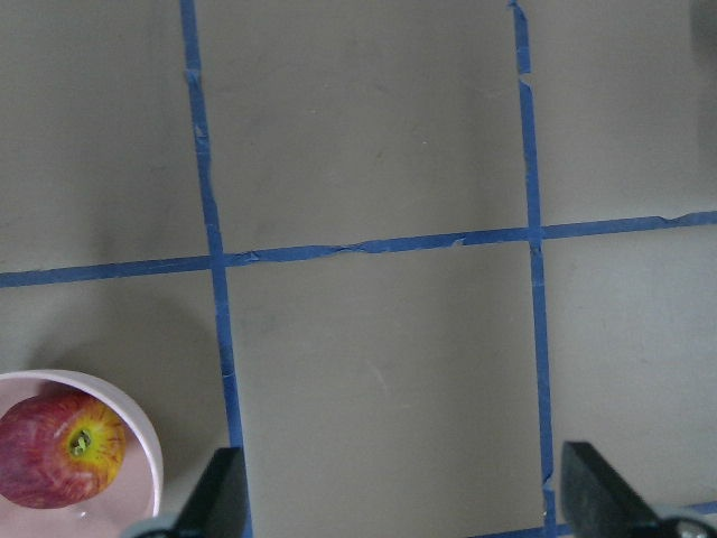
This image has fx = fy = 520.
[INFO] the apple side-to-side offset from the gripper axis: Left 0.194m.
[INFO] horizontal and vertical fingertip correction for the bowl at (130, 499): Left 0.182m, down 0.130m.
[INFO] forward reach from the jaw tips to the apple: 0.151m.
